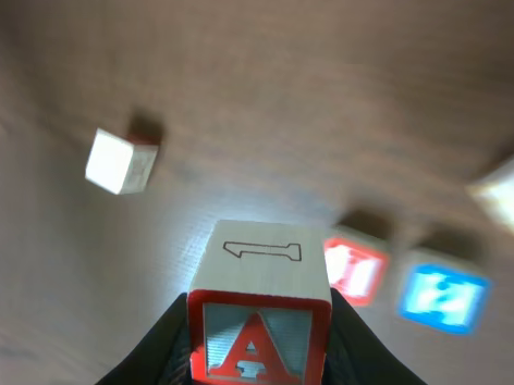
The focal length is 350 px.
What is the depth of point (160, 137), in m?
0.24
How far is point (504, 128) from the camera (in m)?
0.18
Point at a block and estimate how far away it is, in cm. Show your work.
Pixel: (258, 298)
Edges: (187, 302), (330, 302)
Span in the image = 330 - 187 = 143 px
Actual span: about 2.9 cm
Depth = focal length * actual span / span in the image = 350 * 2.9 / 143 = 7.1 cm
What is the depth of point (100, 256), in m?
0.27
